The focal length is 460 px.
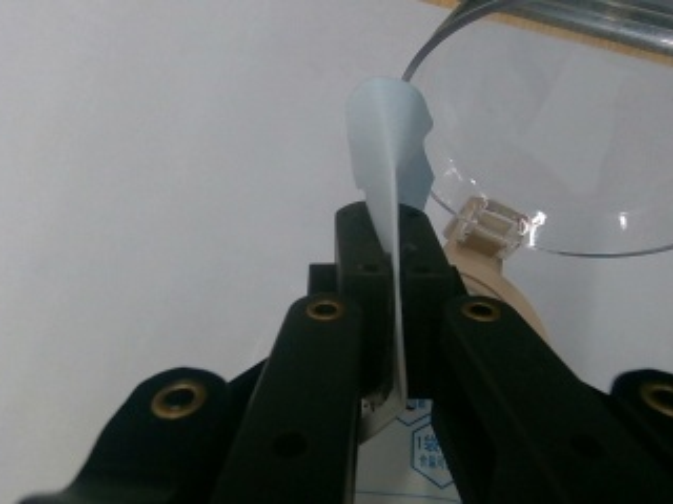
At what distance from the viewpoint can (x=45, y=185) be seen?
0.264 m

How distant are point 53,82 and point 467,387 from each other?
31.4 centimetres

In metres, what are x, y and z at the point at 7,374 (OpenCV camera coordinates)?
(-0.170, 0.063, 0.237)

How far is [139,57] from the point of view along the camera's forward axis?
0.285 metres

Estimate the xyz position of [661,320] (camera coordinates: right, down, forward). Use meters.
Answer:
(0.175, 0.037, 0.240)

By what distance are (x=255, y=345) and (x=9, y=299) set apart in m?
0.136

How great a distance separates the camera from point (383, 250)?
9.7 cm

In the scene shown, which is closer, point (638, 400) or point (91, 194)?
point (638, 400)

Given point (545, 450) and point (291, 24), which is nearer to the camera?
point (545, 450)

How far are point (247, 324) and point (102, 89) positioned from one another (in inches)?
6.78

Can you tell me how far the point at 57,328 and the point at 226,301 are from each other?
0.089 m

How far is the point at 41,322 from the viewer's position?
24.4cm

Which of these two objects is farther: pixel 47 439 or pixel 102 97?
pixel 102 97

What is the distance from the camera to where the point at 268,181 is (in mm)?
262

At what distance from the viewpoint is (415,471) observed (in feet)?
0.725

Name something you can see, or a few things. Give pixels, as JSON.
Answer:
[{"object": "clear round bowl", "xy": [615, 148]}, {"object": "packet", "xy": [385, 135]}]

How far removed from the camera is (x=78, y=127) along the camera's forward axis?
0.898 ft

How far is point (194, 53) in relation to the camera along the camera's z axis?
286 mm
